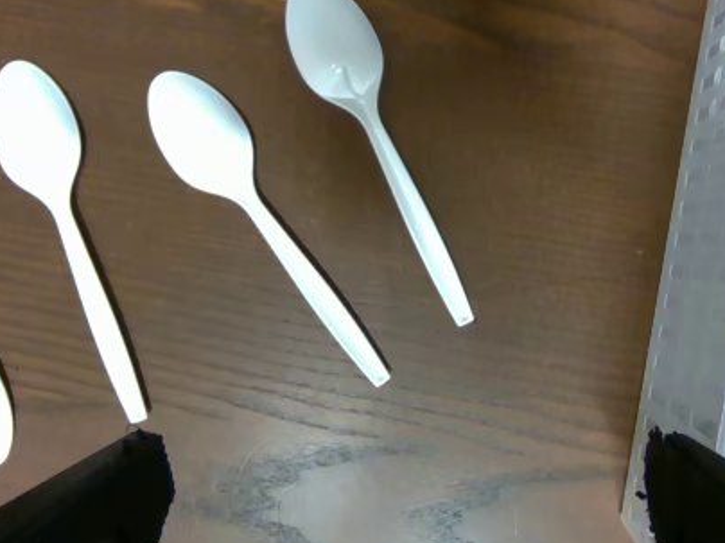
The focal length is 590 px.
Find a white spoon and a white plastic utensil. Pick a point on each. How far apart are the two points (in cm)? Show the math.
White spoon: at (200, 126), depth ≈ 25.6 cm
White plastic utensil: at (34, 131), depth ≈ 25.5 cm
Offset in the image plane ≈ 7.3 cm
Depth offset = 25.6 - 25.5 = 0.1 cm
Distance = sqrt(offset in the image plane^2 + depth offset^2) = sqrt(7.3^2 + 0.1^2) = 7.3 cm
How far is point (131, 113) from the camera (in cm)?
25.6
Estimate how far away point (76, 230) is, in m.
0.26
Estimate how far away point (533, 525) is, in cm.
26.5
